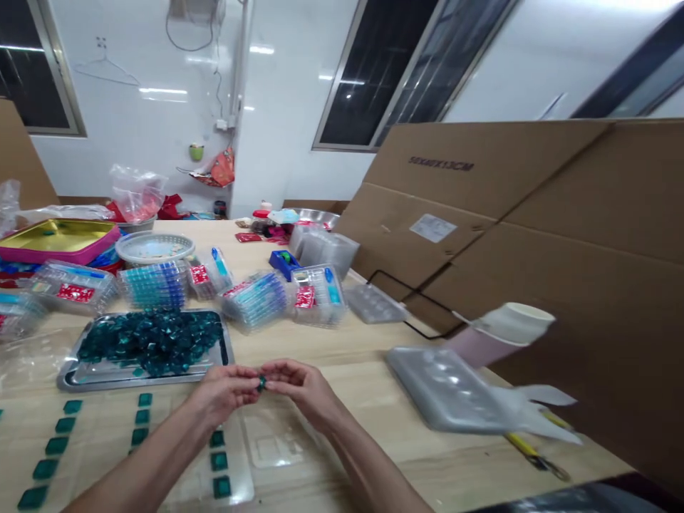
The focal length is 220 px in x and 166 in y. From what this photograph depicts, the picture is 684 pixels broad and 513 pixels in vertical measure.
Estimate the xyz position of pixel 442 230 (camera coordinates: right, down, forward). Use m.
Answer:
(0.207, -0.081, 0.708)

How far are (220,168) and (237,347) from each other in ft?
5.280

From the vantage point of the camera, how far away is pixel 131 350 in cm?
29.2

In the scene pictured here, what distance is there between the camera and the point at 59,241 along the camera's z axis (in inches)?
16.60

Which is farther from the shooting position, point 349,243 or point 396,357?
point 349,243

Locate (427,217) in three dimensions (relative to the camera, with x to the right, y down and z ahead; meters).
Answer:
(0.185, -0.126, 0.729)

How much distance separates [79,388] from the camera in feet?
0.719

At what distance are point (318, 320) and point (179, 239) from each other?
52.7 centimetres

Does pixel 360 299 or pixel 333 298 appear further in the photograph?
pixel 360 299

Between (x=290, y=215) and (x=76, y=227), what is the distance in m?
0.823

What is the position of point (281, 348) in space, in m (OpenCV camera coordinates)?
(-0.114, 0.261, 0.479)

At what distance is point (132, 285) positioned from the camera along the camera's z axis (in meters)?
0.366

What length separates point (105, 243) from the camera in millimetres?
420

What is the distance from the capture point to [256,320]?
0.463 metres

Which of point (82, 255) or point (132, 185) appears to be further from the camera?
point (132, 185)

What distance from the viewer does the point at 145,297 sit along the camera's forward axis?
0.387 m

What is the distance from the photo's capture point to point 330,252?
2.388 feet

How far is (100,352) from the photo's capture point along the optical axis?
0.272 metres

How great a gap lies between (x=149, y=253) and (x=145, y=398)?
0.478 metres

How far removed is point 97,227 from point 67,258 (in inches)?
9.79

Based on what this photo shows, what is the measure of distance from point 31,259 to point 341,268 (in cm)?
88.0
